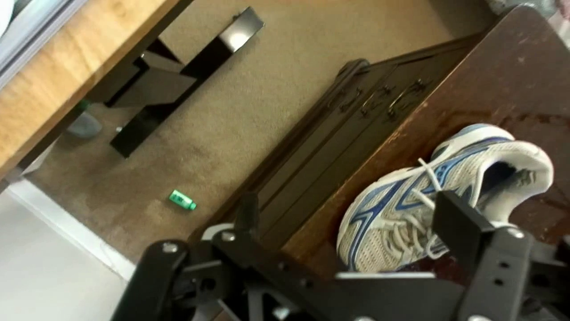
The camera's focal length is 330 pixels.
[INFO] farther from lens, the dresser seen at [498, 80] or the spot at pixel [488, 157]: The dresser seen at [498, 80].
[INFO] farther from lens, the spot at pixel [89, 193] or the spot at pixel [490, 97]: The spot at pixel [89, 193].
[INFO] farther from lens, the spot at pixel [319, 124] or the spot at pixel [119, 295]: The spot at pixel [119, 295].
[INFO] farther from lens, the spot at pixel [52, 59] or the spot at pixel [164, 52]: The spot at pixel [164, 52].
